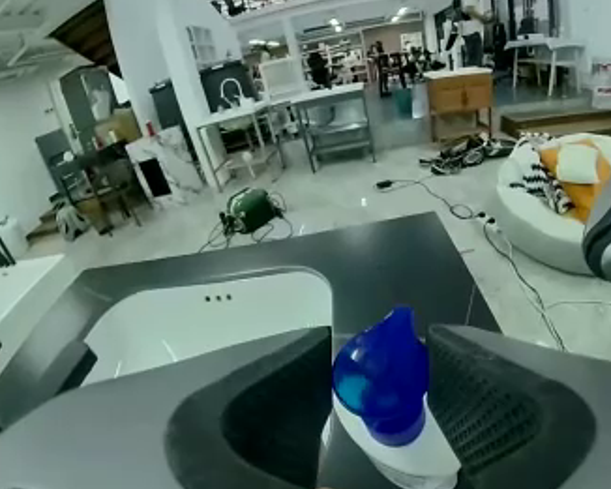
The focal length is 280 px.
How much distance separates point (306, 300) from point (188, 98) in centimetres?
321.0

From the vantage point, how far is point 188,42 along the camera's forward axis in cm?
269.8

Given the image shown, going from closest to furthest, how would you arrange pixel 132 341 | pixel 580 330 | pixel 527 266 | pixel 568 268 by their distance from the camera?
pixel 132 341 < pixel 580 330 < pixel 568 268 < pixel 527 266

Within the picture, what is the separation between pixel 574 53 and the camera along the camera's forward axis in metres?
2.278

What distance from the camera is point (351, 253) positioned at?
450 mm

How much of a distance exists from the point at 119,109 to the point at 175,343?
4.273 m

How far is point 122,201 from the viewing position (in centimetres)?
325.4

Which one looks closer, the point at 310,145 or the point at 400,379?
the point at 400,379

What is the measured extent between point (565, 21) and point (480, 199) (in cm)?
416.6

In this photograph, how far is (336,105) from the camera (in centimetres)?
288.6

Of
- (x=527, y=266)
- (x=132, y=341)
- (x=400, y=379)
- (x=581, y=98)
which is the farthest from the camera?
(x=581, y=98)

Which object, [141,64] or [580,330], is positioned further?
[141,64]

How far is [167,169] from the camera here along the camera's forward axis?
2949mm

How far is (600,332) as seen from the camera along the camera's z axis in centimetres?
75.0

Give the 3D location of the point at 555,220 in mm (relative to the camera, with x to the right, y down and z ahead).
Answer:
(1205, -73, 1046)

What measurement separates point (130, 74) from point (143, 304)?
12.453 ft

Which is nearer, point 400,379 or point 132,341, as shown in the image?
point 400,379

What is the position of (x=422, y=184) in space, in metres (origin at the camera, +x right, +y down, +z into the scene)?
(0.956, -0.484, 2.160)

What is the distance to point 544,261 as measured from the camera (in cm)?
111.3

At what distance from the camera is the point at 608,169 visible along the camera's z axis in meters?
0.845

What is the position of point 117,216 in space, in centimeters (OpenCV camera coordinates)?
(-240.0, -27.5, 346.7)

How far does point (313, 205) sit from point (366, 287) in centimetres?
205.4

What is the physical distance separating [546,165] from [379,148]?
2.126m
